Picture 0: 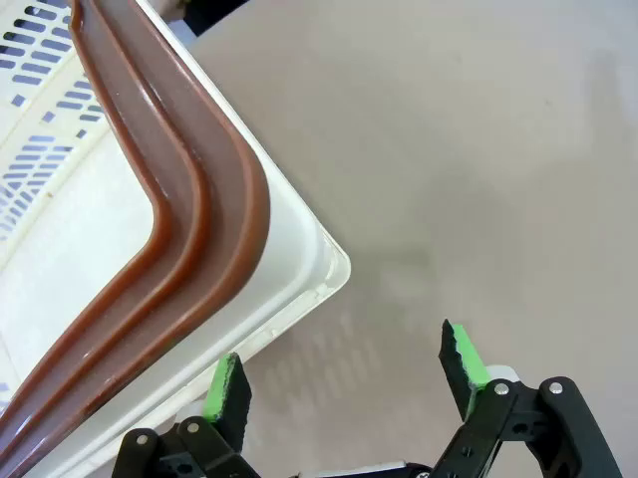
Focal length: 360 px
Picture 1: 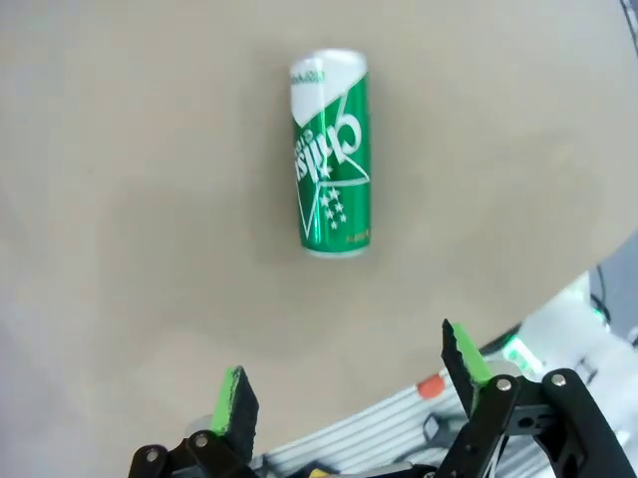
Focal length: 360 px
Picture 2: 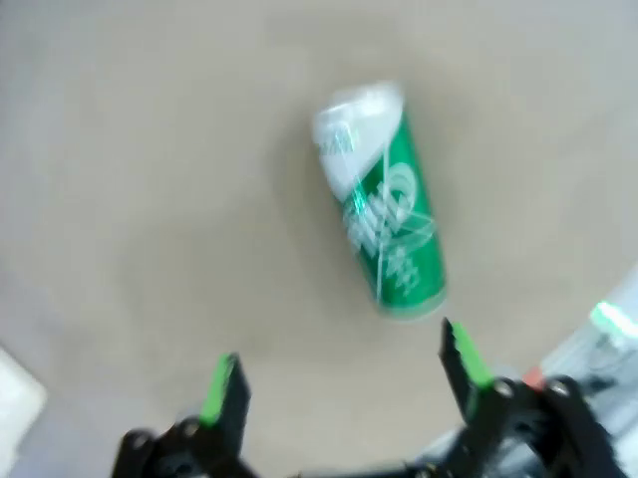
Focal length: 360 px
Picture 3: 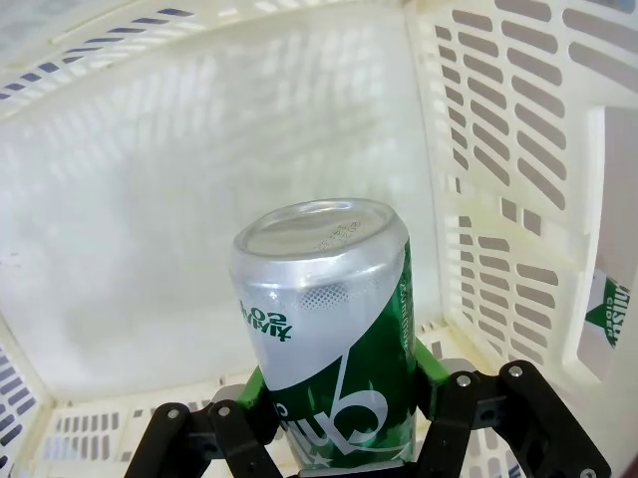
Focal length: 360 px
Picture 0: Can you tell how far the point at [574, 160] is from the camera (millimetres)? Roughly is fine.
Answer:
234 mm
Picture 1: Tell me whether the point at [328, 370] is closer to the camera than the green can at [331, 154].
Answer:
No
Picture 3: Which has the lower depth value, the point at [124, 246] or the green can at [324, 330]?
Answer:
The green can at [324, 330]
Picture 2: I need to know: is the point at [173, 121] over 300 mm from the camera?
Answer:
No
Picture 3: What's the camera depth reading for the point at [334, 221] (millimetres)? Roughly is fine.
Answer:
109 mm
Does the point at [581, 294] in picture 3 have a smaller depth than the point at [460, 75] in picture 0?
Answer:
Yes
